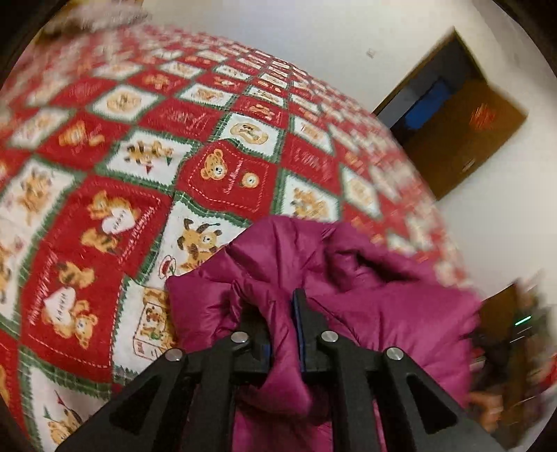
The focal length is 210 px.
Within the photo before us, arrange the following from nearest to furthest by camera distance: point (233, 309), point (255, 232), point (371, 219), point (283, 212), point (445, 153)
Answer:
point (233, 309) < point (255, 232) < point (283, 212) < point (371, 219) < point (445, 153)

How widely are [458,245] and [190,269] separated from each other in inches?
84.20

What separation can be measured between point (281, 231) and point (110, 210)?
0.12 meters

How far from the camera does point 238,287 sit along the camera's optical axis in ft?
0.35

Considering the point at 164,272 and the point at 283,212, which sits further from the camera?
the point at 283,212

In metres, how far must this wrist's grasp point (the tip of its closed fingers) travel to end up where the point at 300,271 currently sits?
0.02

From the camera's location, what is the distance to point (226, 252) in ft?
0.42

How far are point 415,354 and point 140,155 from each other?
10.01 inches

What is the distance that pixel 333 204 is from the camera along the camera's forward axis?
24.3 cm

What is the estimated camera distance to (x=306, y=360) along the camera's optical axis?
70 mm

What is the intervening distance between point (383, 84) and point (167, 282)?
7.331 ft

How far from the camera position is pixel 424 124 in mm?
1863

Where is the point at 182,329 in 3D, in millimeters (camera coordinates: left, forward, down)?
(50, 98, 47)

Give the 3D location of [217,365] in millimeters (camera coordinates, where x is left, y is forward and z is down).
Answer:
(21, 62, 42)

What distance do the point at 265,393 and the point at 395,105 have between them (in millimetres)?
4036

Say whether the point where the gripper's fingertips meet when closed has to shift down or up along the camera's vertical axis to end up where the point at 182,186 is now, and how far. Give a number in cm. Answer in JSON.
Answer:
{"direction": "up", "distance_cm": 7.7}

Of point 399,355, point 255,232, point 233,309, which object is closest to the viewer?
point 399,355

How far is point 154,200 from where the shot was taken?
0.448 ft

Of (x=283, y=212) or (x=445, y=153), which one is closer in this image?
(x=283, y=212)

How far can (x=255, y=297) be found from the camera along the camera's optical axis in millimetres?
98

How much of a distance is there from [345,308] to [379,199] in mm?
267

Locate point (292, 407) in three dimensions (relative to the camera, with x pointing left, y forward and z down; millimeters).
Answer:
(-5, 64, 63)

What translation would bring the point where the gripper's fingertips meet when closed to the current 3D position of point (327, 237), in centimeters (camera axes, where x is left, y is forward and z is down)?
(-3.7, 3.3, -3.7)

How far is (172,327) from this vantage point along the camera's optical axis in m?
0.11

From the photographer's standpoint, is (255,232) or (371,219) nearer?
(255,232)

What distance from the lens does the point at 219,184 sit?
0.17 metres

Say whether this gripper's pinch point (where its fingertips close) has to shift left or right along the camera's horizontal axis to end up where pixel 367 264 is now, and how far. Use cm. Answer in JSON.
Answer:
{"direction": "right", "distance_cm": 6.7}
